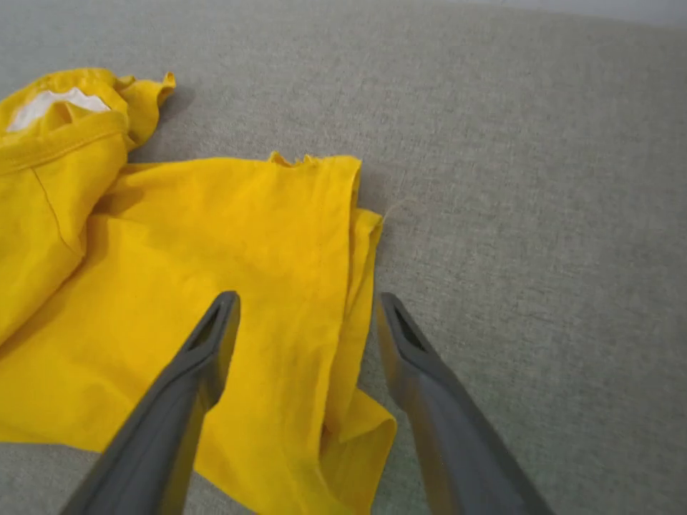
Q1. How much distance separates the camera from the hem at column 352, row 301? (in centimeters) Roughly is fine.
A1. roughly 15 cm

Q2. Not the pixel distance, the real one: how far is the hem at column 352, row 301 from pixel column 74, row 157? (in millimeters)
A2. roughly 144 mm

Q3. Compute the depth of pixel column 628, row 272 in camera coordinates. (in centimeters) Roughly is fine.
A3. roughly 15 cm

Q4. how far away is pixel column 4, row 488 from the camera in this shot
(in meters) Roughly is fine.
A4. roughly 0.14 m

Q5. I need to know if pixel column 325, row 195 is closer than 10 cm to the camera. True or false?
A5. false

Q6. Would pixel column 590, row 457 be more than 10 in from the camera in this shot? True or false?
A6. false

